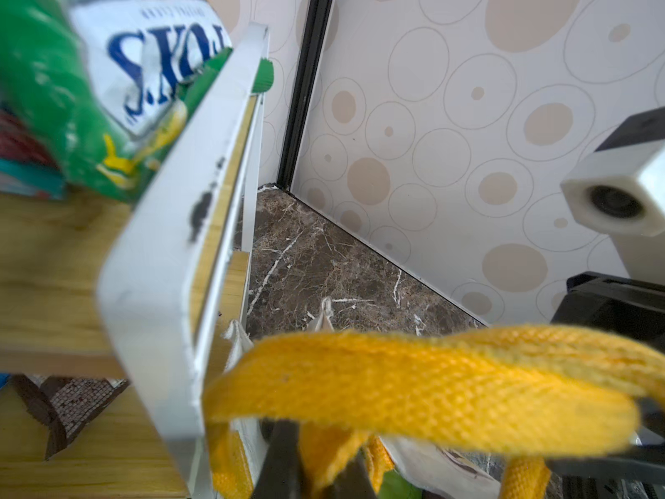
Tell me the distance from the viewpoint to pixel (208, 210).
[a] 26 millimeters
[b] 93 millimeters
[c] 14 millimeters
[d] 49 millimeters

[d]

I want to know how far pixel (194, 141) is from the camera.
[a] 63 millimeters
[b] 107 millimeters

[a]

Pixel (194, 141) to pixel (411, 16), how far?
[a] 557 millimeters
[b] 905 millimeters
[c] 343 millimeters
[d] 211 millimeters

[a]

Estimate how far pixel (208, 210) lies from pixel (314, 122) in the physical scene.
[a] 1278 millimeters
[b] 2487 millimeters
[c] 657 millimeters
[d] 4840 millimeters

[c]

